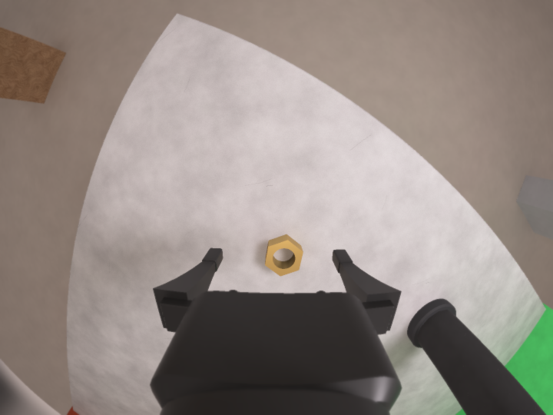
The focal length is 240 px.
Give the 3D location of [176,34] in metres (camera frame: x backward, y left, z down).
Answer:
(-0.222, 0.120, -0.207)

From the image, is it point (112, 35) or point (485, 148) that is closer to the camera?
point (112, 35)

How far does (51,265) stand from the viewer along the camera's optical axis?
3.414ft

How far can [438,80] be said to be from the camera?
2.869ft

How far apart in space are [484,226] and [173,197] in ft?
1.469

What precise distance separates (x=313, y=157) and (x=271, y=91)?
3.39 inches

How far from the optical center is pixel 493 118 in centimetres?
90.8

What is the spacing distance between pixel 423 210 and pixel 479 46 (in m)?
1.449

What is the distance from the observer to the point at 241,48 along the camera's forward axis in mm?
230

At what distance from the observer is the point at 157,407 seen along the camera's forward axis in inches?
14.07

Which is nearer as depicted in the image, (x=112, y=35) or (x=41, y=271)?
(x=112, y=35)

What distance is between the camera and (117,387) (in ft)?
1.136

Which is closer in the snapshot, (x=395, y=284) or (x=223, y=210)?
(x=223, y=210)

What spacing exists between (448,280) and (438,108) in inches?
38.49

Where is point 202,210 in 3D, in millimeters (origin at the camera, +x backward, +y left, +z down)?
(-268, 84, 3)

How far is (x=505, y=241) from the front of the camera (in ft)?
3.501

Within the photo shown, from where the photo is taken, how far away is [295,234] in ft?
0.904

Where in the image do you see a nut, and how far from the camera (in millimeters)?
(286, 264), 272 millimeters
